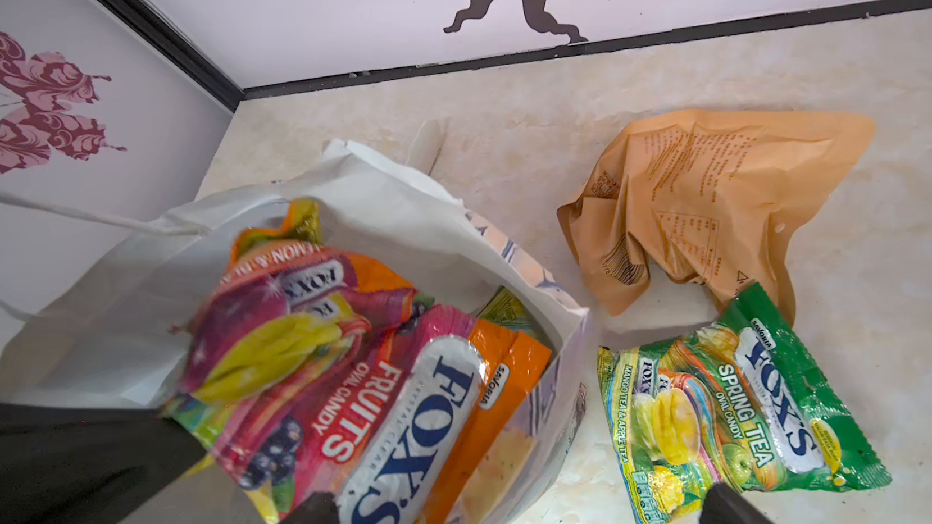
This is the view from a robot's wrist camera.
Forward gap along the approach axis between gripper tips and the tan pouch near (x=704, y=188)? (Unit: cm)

22.7 centimetres

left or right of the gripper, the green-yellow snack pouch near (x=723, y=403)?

right

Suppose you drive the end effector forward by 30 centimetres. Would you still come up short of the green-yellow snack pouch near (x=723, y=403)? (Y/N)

N

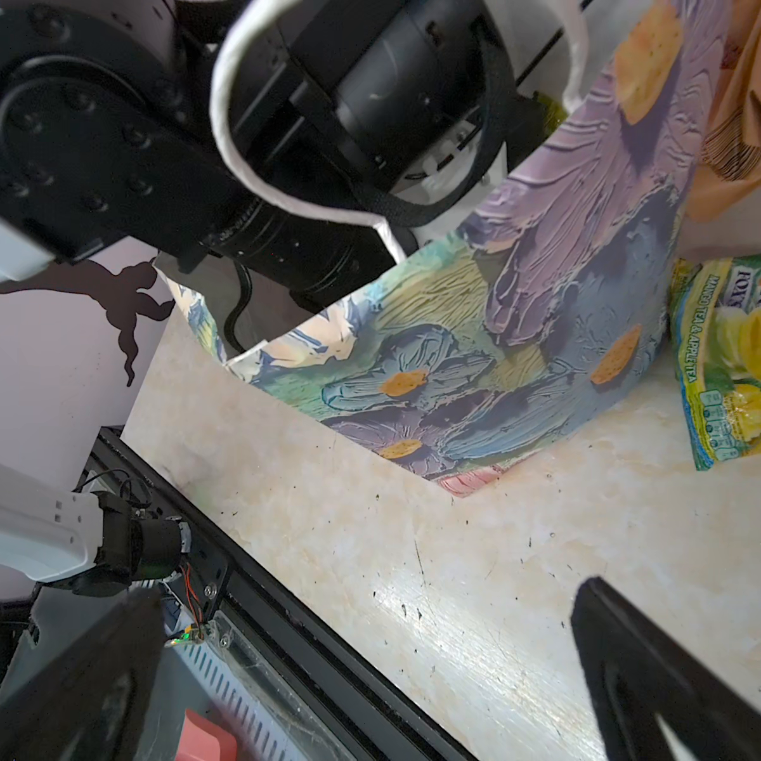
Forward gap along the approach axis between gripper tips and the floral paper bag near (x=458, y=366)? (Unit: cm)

8.8 centimetres

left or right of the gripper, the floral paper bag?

right

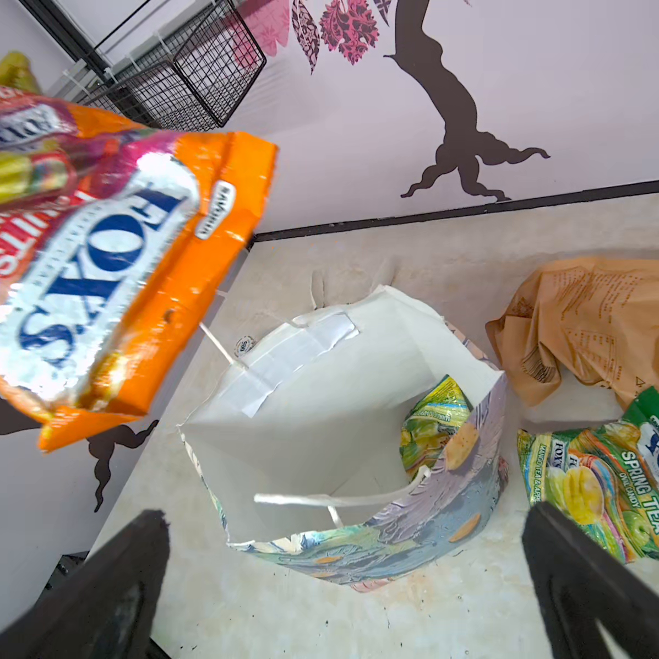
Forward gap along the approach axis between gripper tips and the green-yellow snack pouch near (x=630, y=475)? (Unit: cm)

16.9 centimetres

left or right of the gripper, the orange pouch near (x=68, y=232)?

left

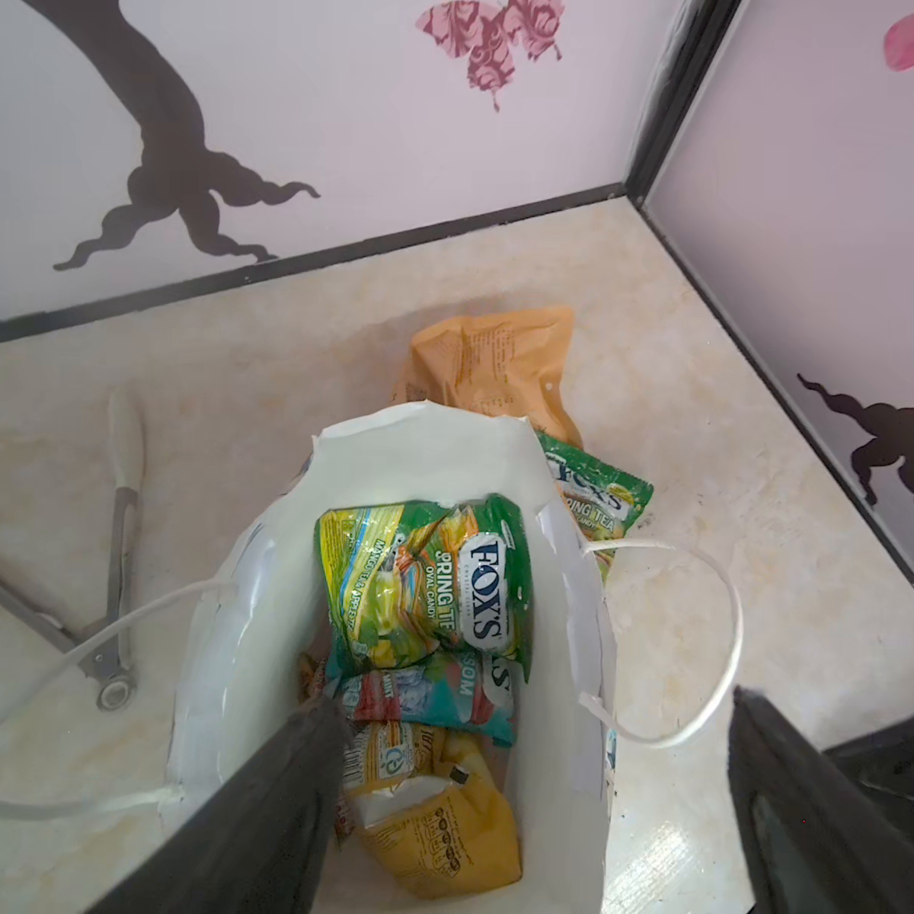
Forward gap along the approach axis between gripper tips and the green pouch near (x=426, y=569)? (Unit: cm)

21.2 centimetres

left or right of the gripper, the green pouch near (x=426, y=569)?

left

